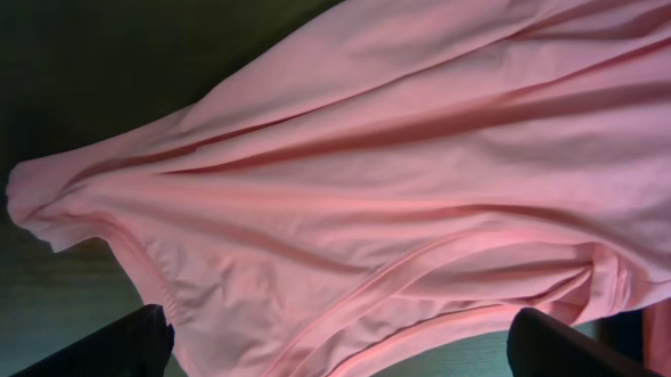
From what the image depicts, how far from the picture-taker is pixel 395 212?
0.968ft

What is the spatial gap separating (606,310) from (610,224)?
0.209ft

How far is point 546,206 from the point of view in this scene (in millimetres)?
283

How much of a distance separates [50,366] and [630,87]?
350 mm

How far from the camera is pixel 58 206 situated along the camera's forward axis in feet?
1.028

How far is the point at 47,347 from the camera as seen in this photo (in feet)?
1.009

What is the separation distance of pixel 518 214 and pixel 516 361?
0.724 ft

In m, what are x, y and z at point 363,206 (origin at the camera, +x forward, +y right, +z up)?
(0.297, 0.023, -0.015)

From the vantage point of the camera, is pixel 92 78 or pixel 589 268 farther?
pixel 92 78

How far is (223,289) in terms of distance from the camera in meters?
0.300

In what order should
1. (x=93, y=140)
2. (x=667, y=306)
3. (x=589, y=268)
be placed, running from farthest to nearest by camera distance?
(x=93, y=140), (x=589, y=268), (x=667, y=306)

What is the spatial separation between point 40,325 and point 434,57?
39.2 cm

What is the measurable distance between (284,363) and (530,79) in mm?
294

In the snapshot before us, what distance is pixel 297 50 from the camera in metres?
0.301

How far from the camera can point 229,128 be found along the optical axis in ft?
0.999

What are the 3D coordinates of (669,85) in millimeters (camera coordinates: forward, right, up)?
(261, 240, 74)

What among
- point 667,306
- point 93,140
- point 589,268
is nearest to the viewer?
point 667,306

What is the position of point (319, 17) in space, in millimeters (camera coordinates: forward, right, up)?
(302, -13, 140)

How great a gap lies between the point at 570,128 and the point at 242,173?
256 mm

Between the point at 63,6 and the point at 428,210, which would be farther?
the point at 63,6

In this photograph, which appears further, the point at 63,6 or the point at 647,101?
the point at 63,6

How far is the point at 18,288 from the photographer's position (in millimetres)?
311

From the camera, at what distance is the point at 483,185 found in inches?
11.45
